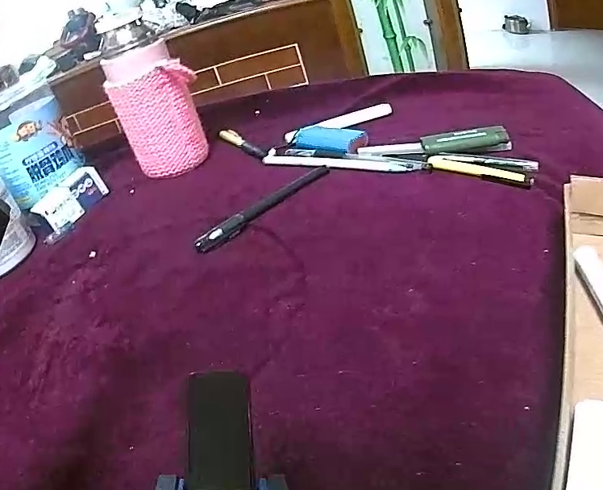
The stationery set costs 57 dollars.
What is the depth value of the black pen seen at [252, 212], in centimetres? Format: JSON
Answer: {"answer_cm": 39.2}
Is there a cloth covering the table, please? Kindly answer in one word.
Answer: Yes
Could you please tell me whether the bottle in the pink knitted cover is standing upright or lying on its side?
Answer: The bottle is standing upright.
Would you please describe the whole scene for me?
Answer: A table is covered with a dark purple cloth, with a group of pens and markers lying toward the back and one black pen set apart from them. A bottle in a pink knitted cover stands near the left, beside a blue container and a small box. Behind the table there is brown furniture and a panel decorated with green bamboo.
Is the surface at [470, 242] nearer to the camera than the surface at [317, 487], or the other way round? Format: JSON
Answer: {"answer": "surface at [317, 487]"}
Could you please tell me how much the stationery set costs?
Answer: The stationery set costs 57 dollars.
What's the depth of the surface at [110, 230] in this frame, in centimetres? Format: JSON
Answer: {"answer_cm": 44.1}
